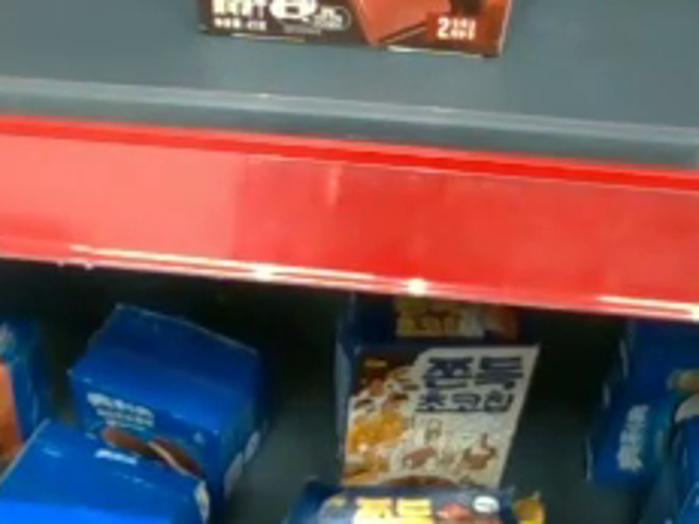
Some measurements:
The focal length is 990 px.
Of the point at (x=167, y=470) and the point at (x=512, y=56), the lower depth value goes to the point at (x=512, y=56).
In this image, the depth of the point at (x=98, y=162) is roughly 0.263 m.
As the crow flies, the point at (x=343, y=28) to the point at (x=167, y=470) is 0.330 m.
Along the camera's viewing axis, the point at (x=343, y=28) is 0.285 m out.
